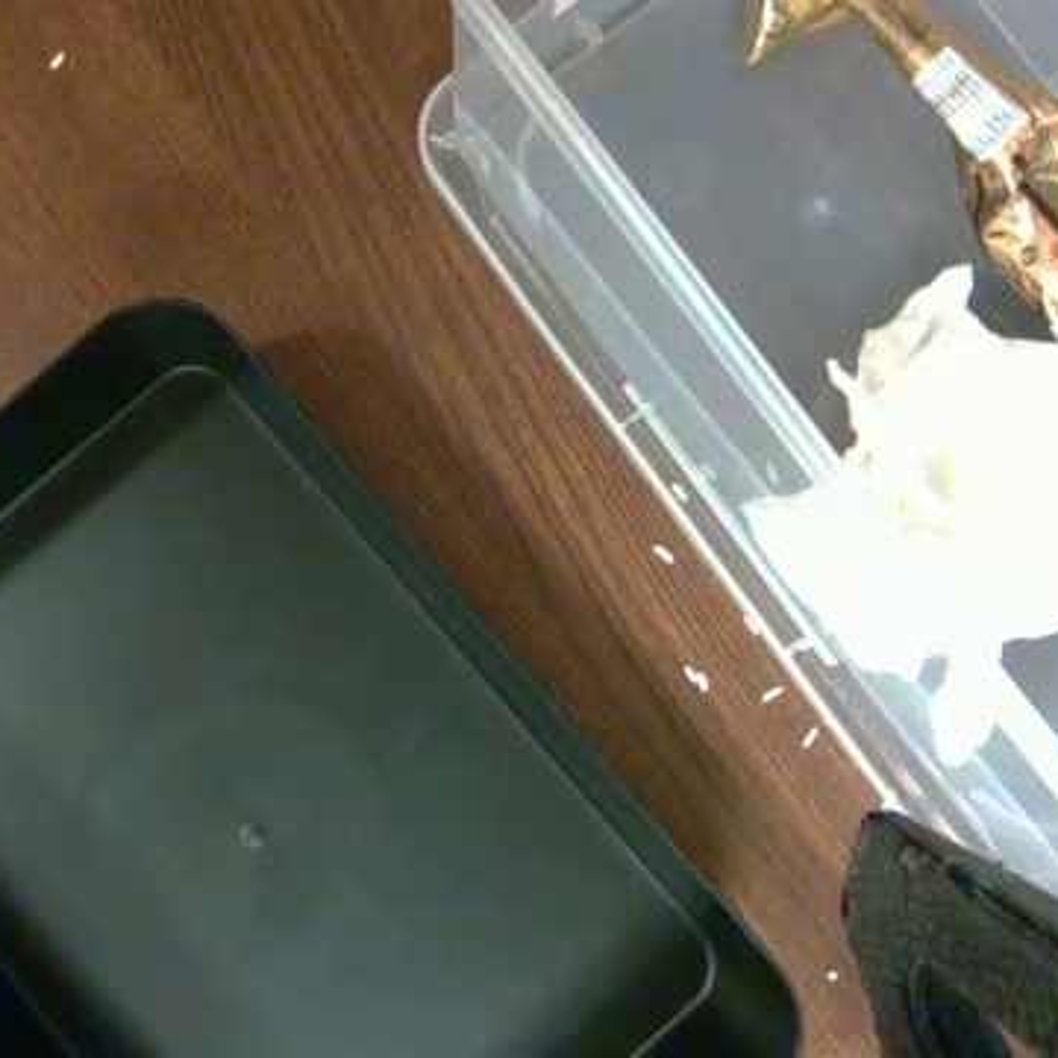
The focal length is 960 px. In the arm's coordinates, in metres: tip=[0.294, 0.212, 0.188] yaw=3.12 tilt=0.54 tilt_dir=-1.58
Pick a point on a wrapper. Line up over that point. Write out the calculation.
Wrapper: pixel (1009, 177)
Spot straight below the gripper: (393, 695)
Gap right in the picture ~ 0.174 m
Gap up in the picture ~ 0.150 m
Picture right, in the arm's axes = (cos(yaw), sin(yaw)) = (cos(3.12), sin(3.12)) = (-1.000, 0.022)
Picture up, in the arm's axes = (-sin(yaw), cos(yaw)) = (-0.022, -1.000)
Move = gap right * picture right + gap up * picture up = 0.174 * (-1.000, 0.022) + 0.150 * (-0.022, -1.000) = (-0.177, -0.146) m
New position = tip + move = (0.294, 0.212) + (-0.177, -0.146) = (0.117, 0.066) m
Length of the move = sqrt((-0.177)**2 + (-0.146)**2) = 0.229 m
Lined up already (within 0.02 m)? 0.229 >= 0.02, so no
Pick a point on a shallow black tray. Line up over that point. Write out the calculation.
Shallow black tray: pixel (248, 739)
Spot straight below the gripper: (393, 695)
Gap right in the picture ~ -0.045 m
Gap up in the picture ~ -0.014 m
Picture right, in the arm's axes = (cos(yaw), sin(yaw)) = (cos(3.12), sin(3.12)) = (-1.000, 0.022)
Picture up, in the arm's axes = (-sin(yaw), cos(yaw)) = (-0.022, -1.000)
Move = gap right * picture right + gap up * picture up = -0.045 * (-1.000, 0.022) + (-0.014) * (-0.022, -1.000) = (0.045, 0.013) m
New position = tip + move = (0.294, 0.212) + (0.045, 0.013) = (0.339, 0.225) m
Length of the move = sqrt(0.045**2 + 0.013**2) = 0.047 m
Lined up already (within 0.02 m)? 0.047 >= 0.02, so no
